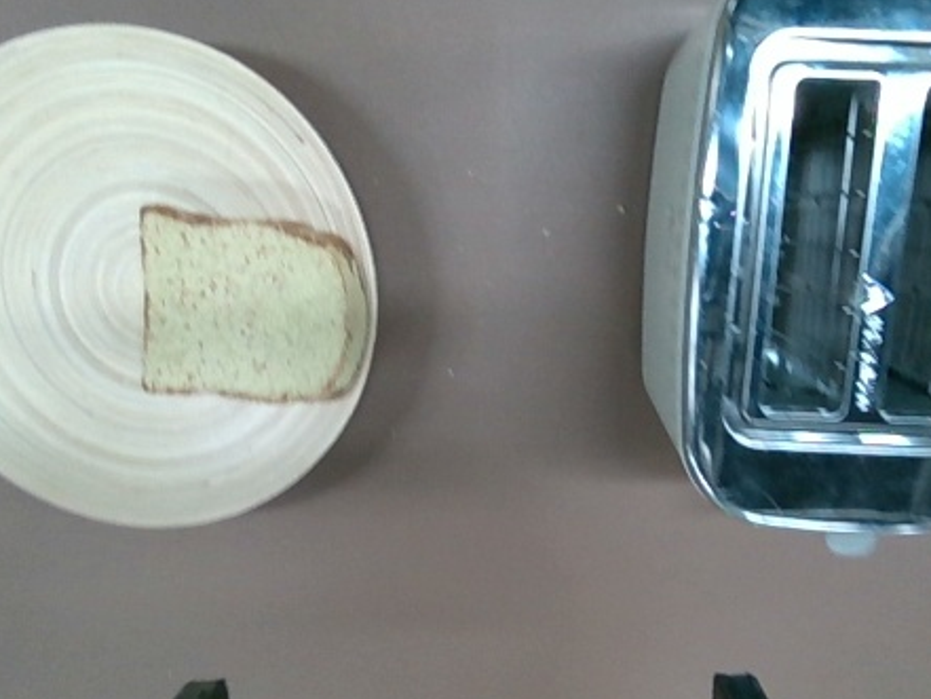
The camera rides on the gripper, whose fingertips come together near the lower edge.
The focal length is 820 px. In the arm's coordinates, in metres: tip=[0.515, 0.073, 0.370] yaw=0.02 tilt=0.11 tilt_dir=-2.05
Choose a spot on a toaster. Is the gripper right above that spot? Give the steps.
Toaster: at (870, 117)
Going straight down, the gripper lands at: (533, 363)
Offset right in the picture: about 0.144 m
Offset up in the picture: about 0.131 m
Picture right, in the arm's axes = (cos(yaw), sin(yaw)) = (cos(0.02), sin(0.02)) = (1.000, 0.020)
Picture up, in the arm's axes = (-sin(yaw), cos(yaw)) = (-0.020, 1.000)
Move = offset right * picture right + offset up * picture up = 0.144 * (1.000, 0.020) + 0.131 * (-0.020, 1.000) = (0.141, 0.134) m
Target = tip + move = (0.515, 0.073) + (0.141, 0.134) = (0.656, 0.207) m
Length of the move = sqrt(0.141^2 + 0.134^2) = 0.195 m
Lined up (within 0.02 m)? 0.195 >= 0.02, so no
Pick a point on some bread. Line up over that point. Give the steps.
Bread: at (256, 305)
Going straight down, the gripper lands at: (533, 363)
Offset right in the picture: about -0.164 m
Offset up in the picture: about 0.044 m
Picture right, in the arm's axes = (cos(yaw), sin(yaw)) = (cos(0.02), sin(0.02)) = (1.000, 0.020)
Picture up, in the arm's axes = (-sin(yaw), cos(yaw)) = (-0.020, 1.000)
Move = offset right * picture right + offset up * picture up = -0.164 * (1.000, 0.020) + 0.044 * (-0.020, 1.000) = (-0.165, 0.041) m
Target = tip + move = (0.515, 0.073) + (-0.165, 0.041) = (0.350, 0.114) m
Length of the move = sqrt((-0.165)^2 + 0.041^2) = 0.170 m
Already lined up (within 0.02 m)? 0.170 >= 0.02, so no
